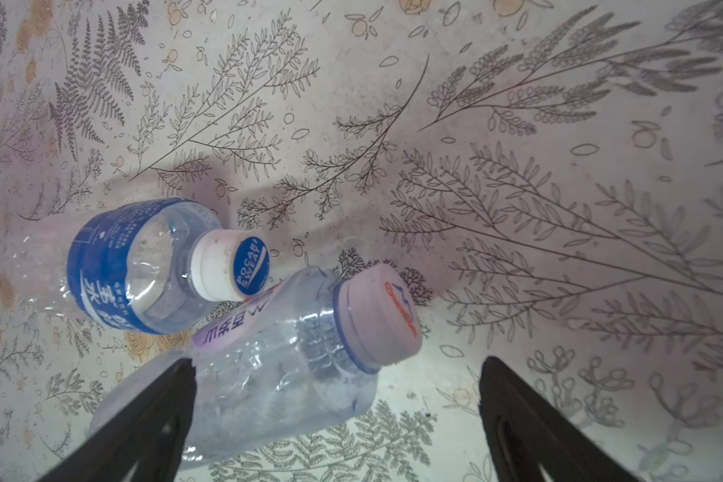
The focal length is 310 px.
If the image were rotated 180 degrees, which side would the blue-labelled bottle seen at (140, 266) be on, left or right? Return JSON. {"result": "right"}
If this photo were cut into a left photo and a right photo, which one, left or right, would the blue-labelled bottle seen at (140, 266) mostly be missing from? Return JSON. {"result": "right"}
